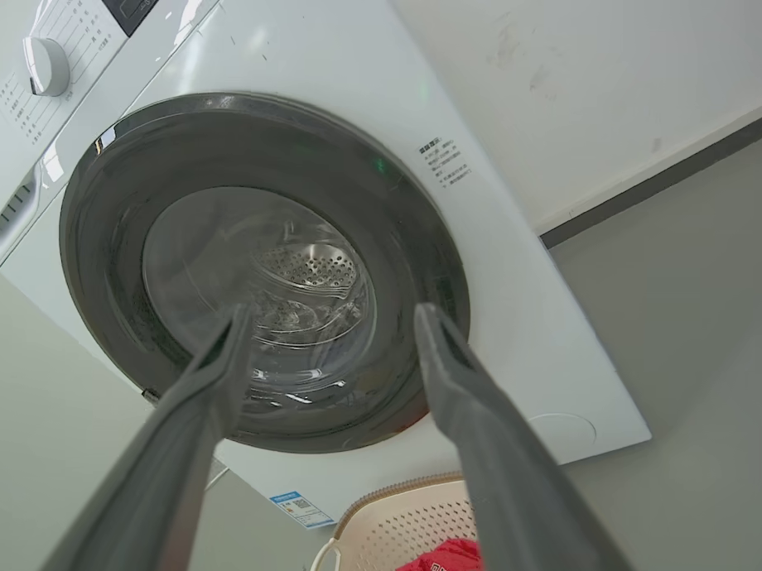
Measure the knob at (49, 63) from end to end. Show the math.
Actual span ≈ 4.0 cm
Edges: (27, 69), (67, 60)
Span in pixels = √((67 - 27)² + (69 - 60)²) = 41 px
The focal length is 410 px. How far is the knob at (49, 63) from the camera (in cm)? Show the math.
Distance from the camera = focal length × actual span / span in pixels = 410 × 4.0 / 41 = 40.0 cm
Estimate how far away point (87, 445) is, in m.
1.152
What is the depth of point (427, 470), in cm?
62.9
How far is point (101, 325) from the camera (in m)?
0.546
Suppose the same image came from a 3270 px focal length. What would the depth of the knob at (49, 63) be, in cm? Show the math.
Distance from the camera = focal length × actual span / span in pixels = 3270 × 4.0 / 41 = 319.0 cm
